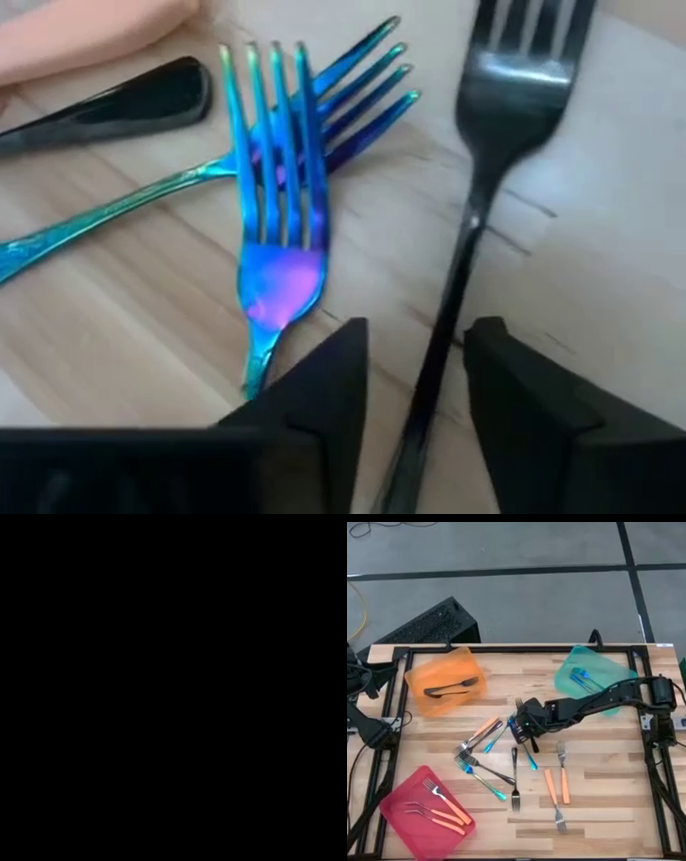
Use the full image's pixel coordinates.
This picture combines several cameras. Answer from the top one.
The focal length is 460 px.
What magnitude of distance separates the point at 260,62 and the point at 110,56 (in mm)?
44

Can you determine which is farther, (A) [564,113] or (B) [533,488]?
(A) [564,113]

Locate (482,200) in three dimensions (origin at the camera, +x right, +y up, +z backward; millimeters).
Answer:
(29, 12, -96)

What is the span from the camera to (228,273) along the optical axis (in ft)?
0.38

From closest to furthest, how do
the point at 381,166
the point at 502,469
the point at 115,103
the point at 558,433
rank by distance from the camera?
the point at 558,433, the point at 502,469, the point at 381,166, the point at 115,103

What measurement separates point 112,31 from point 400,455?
4.98 inches

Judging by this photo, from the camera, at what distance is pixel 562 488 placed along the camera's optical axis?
0.06m

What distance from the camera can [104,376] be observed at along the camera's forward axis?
4.99 inches

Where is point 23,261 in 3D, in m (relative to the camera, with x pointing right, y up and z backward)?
(-0.090, -0.001, -0.135)

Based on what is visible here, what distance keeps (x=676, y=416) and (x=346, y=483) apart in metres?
0.06

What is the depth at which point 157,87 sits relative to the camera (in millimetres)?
120

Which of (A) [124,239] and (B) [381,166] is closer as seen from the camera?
(B) [381,166]

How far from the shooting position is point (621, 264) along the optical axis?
88 millimetres

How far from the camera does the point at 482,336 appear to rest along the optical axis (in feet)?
0.30

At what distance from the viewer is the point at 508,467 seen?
0.08 meters

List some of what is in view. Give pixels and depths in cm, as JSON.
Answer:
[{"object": "dark fork", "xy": [482, 187], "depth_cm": 9.5}]

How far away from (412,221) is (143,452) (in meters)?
0.08

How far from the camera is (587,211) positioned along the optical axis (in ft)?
0.29
